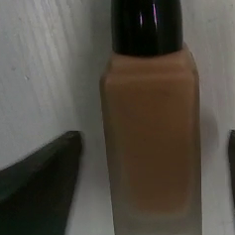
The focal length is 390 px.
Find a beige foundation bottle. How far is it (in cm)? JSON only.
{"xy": [150, 142], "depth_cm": 12.6}
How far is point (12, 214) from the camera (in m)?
0.081
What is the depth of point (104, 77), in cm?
12.2
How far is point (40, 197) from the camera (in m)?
0.097
